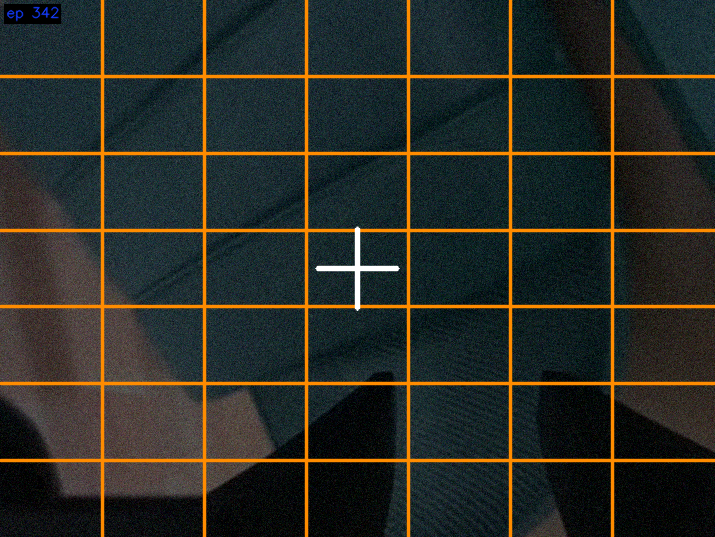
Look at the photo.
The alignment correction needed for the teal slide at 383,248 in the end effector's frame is 1.8 cm left and 2.9 cm up.
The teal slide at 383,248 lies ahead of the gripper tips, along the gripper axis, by 0.9 cm.
